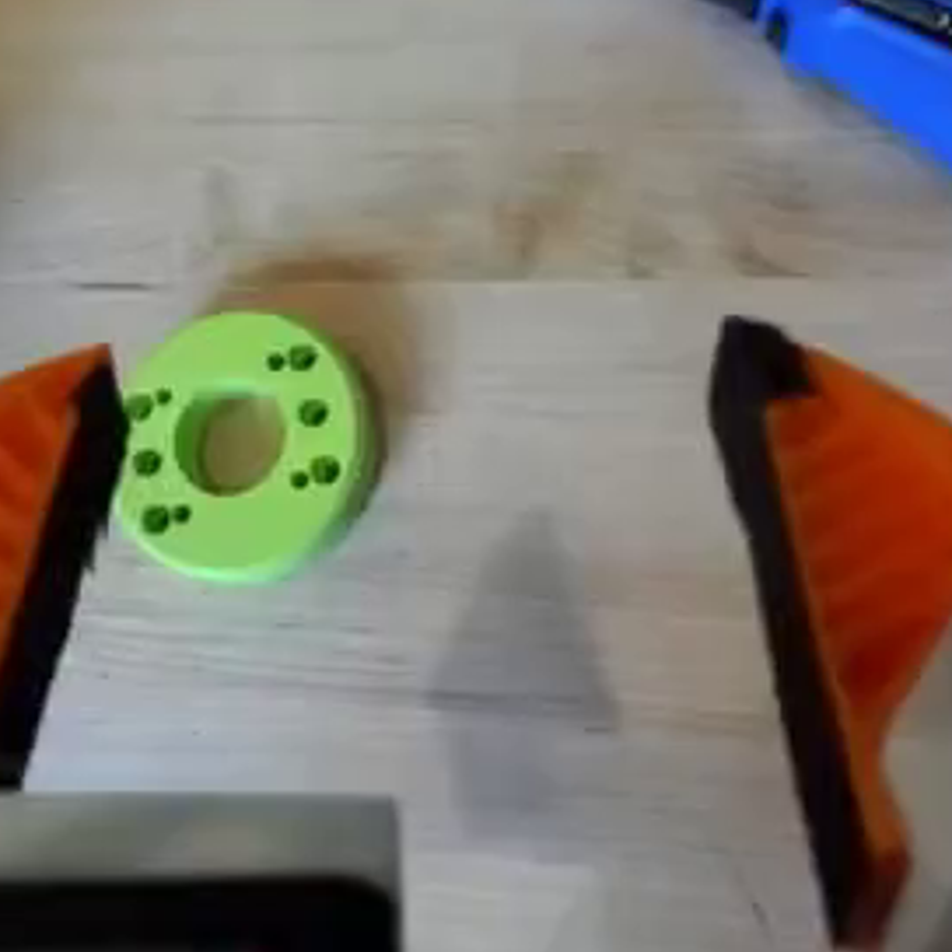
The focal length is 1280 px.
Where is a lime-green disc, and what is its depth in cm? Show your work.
Location: (232, 537)
Edges: (240, 583), (256, 314)
Apparent span = √((256 - 240)² + (583 - 314)²) = 269 px
Actual span ≈ 8.9 cm
Depth = focal length × actual span / apparent span = 1280 × 8.9 / 269 = 42.3 cm
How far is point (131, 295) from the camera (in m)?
0.47
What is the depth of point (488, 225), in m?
0.45
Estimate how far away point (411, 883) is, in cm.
37.9
